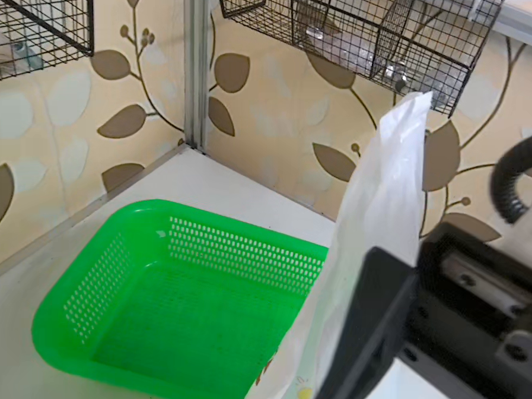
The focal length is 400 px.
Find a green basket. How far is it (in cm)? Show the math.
Position in the image: (167, 312)
Edges: (148, 393), (201, 211)
Apparent size = sqrt((201 - 148)**2 + (393 - 211)**2) = 190 px
Actual size ~ 25.7 cm
Depth = focal length * actual size / apparent size = 400 * 25.7 / 190 = 54.1 cm
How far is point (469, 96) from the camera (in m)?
0.645
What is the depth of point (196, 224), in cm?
59.8
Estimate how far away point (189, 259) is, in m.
0.628
